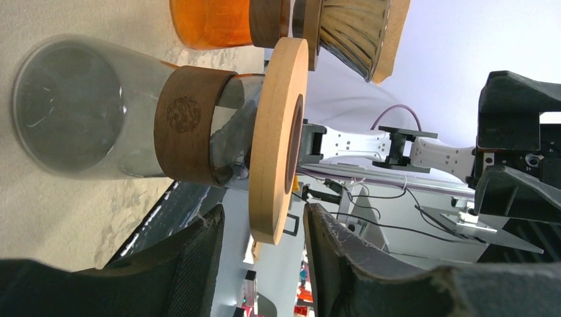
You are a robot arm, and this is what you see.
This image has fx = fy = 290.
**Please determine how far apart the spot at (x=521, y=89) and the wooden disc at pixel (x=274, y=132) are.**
About 25.1 cm apart.

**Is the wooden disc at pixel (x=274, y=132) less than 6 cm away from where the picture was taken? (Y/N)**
N

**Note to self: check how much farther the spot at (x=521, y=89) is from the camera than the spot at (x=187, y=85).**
It's 9.8 cm deeper.

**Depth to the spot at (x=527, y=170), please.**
Looks like 27.4 cm.

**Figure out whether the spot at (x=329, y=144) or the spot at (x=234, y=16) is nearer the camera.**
I'd say the spot at (x=234, y=16).

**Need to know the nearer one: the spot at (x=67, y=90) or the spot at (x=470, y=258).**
It's the spot at (x=67, y=90).

